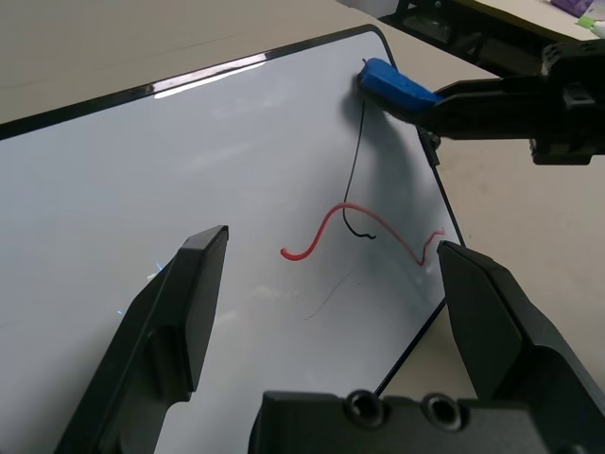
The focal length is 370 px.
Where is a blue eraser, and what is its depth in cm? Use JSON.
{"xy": [379, 76], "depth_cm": 22.6}
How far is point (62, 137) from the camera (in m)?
0.133
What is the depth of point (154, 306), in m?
0.082
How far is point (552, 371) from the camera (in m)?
0.076
